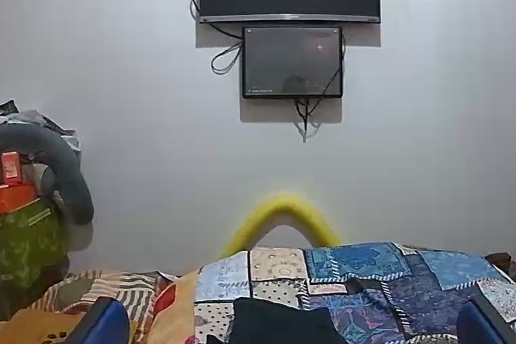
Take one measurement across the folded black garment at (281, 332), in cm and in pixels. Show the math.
Real span ≈ 19.4 cm
Edges: (229, 327), (345, 339)
Span in the image = sqrt((345 - 229)^2 + (339 - 327)^2) = 117 px
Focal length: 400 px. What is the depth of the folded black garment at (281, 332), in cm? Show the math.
Depth = focal length * real span / span in the image = 400 * 19.4 / 117 = 66.3 cm
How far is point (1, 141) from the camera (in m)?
1.297
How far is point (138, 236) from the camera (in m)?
1.685
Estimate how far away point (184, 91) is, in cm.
157.2
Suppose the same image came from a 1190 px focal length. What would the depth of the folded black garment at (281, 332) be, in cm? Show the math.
Depth = focal length * real span / span in the image = 1190 * 19.4 / 117 = 197.3 cm
